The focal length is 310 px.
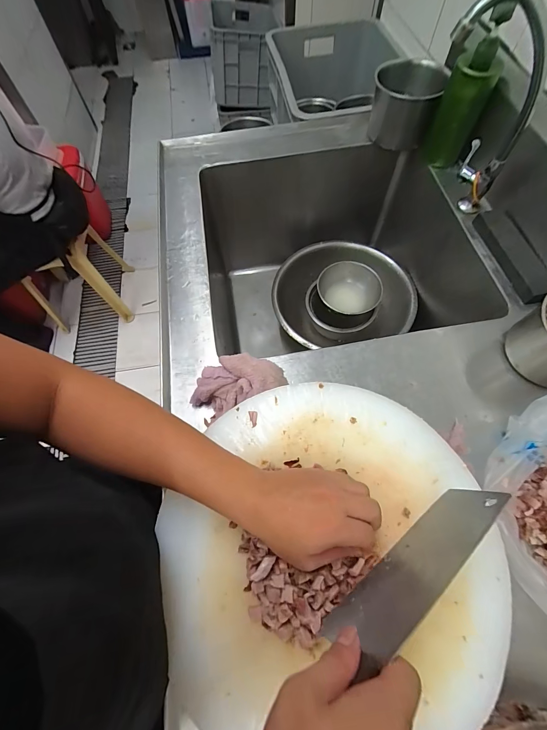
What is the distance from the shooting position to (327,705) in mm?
163

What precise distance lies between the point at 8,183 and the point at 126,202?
1.340 meters

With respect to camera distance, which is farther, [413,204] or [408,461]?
[413,204]

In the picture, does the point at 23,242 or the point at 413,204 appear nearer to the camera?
the point at 413,204

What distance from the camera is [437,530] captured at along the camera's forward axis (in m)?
0.288

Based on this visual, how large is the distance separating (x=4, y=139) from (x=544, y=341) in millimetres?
1424

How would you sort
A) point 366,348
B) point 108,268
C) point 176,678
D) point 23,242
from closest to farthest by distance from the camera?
1. point 176,678
2. point 366,348
3. point 23,242
4. point 108,268

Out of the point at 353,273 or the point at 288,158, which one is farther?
the point at 353,273

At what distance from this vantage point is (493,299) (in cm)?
76.4

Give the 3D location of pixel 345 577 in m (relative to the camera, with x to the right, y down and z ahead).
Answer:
(0.071, 0.211, 0.306)

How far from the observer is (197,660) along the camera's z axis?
11.21 inches

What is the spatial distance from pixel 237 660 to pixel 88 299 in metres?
1.848

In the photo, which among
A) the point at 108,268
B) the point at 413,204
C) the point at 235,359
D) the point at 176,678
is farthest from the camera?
the point at 108,268

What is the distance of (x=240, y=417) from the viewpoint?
14.83 inches

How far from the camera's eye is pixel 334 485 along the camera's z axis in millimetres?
294

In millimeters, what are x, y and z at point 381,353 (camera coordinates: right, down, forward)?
(175, -19, 499)

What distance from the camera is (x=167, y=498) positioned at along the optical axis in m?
0.343

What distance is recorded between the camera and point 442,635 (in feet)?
0.935

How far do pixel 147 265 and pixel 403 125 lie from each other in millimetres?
1632

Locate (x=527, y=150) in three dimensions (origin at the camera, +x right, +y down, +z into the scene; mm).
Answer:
(440, -370, 535)

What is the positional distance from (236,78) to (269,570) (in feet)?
8.137

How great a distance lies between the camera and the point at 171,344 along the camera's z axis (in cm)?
52.7

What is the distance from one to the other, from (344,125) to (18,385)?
2.978ft
